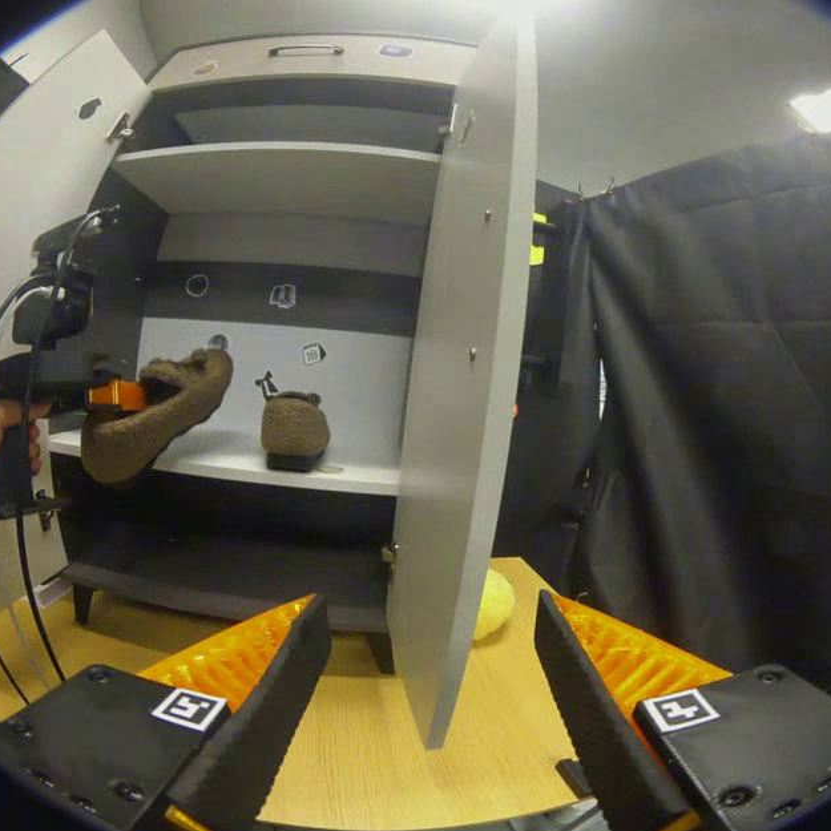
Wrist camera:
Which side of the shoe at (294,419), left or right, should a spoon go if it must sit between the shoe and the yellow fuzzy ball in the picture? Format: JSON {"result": "right"}
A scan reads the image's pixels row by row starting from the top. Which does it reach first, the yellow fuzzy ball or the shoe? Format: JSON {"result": "the shoe"}
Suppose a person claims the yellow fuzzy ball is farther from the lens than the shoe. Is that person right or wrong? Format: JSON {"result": "right"}
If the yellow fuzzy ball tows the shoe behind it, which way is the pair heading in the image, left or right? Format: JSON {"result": "right"}
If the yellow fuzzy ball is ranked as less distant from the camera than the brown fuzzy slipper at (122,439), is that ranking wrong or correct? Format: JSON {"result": "wrong"}
